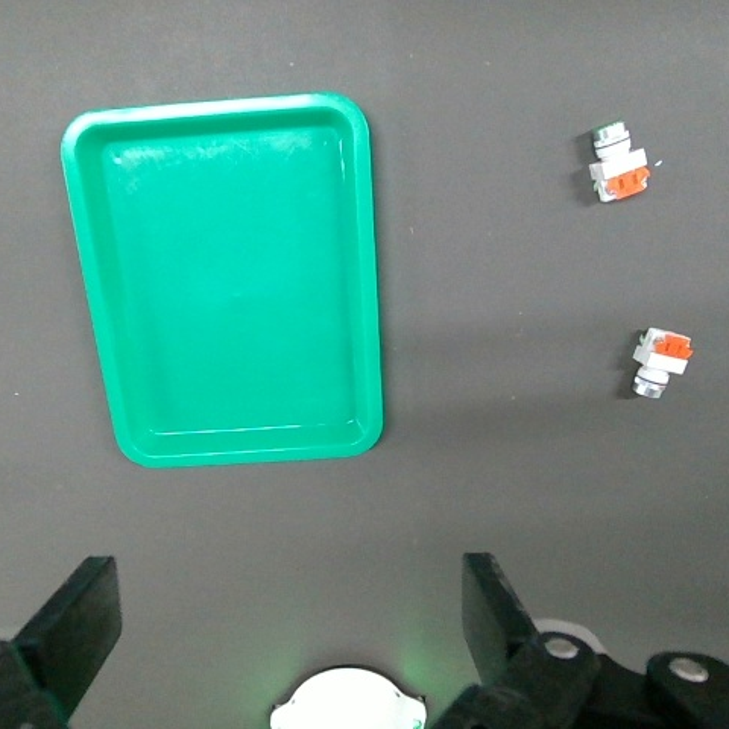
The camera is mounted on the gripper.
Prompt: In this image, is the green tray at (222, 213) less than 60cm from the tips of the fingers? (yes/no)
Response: yes

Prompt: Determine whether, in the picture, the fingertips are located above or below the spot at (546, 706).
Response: above

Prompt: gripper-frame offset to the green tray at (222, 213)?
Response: 8.9cm to the left, 17.3cm up and 39.1cm forward

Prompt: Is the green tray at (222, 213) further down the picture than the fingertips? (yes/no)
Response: no

